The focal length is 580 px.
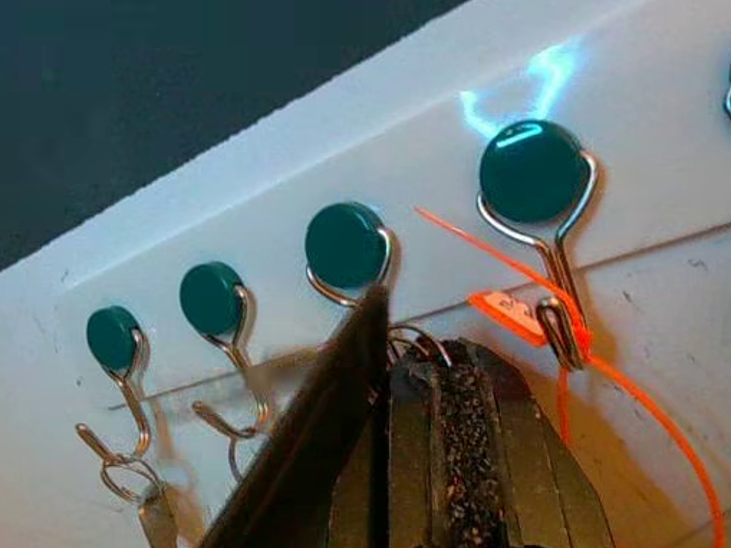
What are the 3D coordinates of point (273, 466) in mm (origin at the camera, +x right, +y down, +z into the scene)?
(-12, 24, 73)

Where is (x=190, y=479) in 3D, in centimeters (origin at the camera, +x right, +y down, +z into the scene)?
(-5.3, 6.3, 17.6)

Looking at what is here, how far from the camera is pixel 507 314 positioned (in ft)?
0.345

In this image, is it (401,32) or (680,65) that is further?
(401,32)

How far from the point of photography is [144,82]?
0.500 feet

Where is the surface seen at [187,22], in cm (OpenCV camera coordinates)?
(-4.2, -6.0, 14.2)

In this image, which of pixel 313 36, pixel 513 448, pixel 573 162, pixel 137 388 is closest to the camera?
pixel 513 448

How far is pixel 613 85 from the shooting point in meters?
0.098

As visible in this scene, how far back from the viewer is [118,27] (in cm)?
15.3

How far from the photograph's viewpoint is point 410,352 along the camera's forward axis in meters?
0.103

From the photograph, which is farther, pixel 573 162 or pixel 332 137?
pixel 332 137

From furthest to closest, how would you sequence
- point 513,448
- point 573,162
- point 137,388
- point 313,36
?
point 137,388
point 313,36
point 573,162
point 513,448

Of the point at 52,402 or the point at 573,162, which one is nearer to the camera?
the point at 573,162

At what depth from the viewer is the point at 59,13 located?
16.2cm

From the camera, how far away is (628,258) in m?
0.104

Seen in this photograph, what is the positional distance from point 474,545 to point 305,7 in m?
0.110

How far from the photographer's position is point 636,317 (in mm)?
105

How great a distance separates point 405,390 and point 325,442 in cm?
1.4

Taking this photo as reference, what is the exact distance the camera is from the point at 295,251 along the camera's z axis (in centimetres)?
13.6

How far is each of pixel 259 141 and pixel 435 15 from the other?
0.050m

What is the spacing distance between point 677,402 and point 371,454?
63mm

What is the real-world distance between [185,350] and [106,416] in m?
0.051

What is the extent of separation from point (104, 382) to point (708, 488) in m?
0.165
